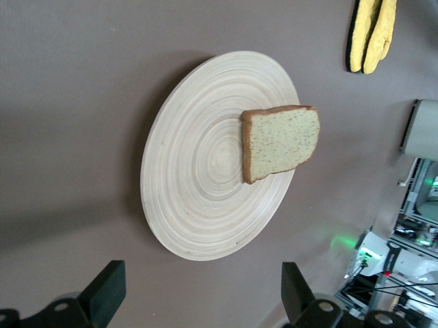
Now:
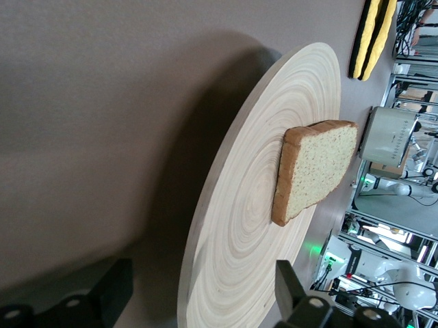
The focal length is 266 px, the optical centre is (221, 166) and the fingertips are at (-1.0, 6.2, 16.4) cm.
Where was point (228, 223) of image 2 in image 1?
[190, 168]
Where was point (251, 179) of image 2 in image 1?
[211, 142]
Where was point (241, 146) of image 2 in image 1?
[187, 115]
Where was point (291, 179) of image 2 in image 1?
[250, 147]
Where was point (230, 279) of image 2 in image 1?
[200, 210]
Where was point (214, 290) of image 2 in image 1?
[182, 210]
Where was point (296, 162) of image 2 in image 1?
[251, 134]
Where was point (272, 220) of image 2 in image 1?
[244, 180]
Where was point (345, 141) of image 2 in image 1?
[303, 121]
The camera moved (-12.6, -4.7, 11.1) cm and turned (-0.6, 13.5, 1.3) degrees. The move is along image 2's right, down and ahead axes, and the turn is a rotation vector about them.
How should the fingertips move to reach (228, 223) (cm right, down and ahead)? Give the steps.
In image 1: (190, 168)
Lens distortion: small
Without the rotation = (190, 168) rotated by (0.6, -13.5, -1.3) degrees = (123, 167)
Shift in x = 123 − 228 = -105 px
Pixels from centre = 123 − 221 = -98 px
Depth = (focal length × move right − pixels from centre × move ahead) / shift = (266 × (-12.6) − (-98) × 11.1) / (-105) = (-3351.6 − (-1087.8)) / (-105) = -2263.8 / (-105) = 21.6 cm
Right of the camera = (x − centre x) × depth / focal length = (228 − 221) × 21.6 / 266 = 0.6 cm
Down from the camera = (y − centre y) × depth / focal length = (223 − 166) × 21.6 / 266 = 4.6 cm
From the fingertips = (right, down, depth) − fingertips = (0.6, 4.6, 21.6) − (-1.0, 6.2, 16.4) = (1.6, -1.6, 5.2) cm
Between the fingers? no
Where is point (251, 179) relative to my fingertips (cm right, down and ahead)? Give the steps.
In image 1: (211, 142)
Lens distortion: small
Without the rotation = (211, 142) rotated by (0.6, -13.5, -1.3) degrees = (146, 139)
Shift in x = 146 − 251 = -105 px
Pixels from centre = 146 − 221 = -75 px
Depth = (focal length × move right − pixels from centre × move ahead) / shift = (266 × (-12.6) − (-75) × 11.1) / (-105) = (-3351.6 − (-832.5)) / (-105) = -2519.1 / (-105) = 24.0 cm
Right of the camera = (x − centre x) × depth / focal length = (251 − 221) × 24.0 / 266 = 2.7 cm
Down from the camera = (y − centre y) × depth / focal length = (179 − 166) × 24.0 / 266 = 1.2 cm
From the fingertips = (right, down, depth) − fingertips = (2.7, 1.2, 24.0) − (-1.0, 6.2, 16.4) = (3.7, -5.0, 7.6) cm
Between the fingers? no
